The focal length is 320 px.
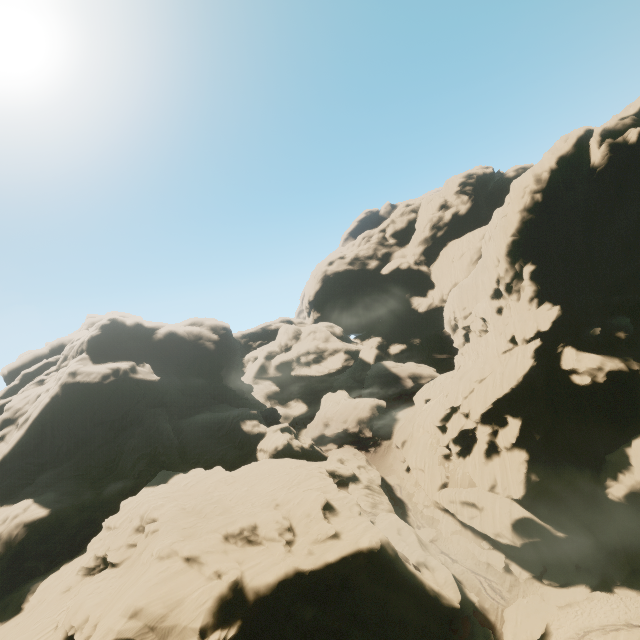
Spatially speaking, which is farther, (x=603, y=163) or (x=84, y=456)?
(x=84, y=456)

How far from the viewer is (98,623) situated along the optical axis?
22516mm

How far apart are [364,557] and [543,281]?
3603cm

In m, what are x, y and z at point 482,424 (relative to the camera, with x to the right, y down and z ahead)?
(20.00, 12.86, 39.38)

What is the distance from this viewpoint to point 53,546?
35.4 m

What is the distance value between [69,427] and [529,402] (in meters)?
61.2

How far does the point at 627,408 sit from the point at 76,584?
54.3 m

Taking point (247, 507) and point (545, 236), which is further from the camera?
point (545, 236)

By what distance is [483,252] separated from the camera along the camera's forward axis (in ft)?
220

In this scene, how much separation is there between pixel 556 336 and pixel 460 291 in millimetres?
27479

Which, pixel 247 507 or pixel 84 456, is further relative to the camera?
pixel 84 456

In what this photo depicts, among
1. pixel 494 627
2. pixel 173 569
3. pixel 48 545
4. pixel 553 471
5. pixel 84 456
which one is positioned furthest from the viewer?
pixel 84 456

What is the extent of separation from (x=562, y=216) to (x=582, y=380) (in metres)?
18.9

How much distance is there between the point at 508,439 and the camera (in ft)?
116

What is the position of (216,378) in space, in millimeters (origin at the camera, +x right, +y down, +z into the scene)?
(-22782, 12877, 70438)

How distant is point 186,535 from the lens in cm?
2758

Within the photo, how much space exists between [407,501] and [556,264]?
37.3 metres

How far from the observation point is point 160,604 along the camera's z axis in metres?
21.5

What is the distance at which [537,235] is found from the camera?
3838 cm

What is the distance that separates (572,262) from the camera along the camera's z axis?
37.7 metres

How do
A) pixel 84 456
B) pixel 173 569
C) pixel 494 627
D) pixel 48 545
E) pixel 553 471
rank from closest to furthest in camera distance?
pixel 173 569 → pixel 494 627 → pixel 553 471 → pixel 48 545 → pixel 84 456

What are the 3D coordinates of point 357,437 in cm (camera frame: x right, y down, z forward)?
(762, 2387, 6500)

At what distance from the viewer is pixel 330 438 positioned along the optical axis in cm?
6925
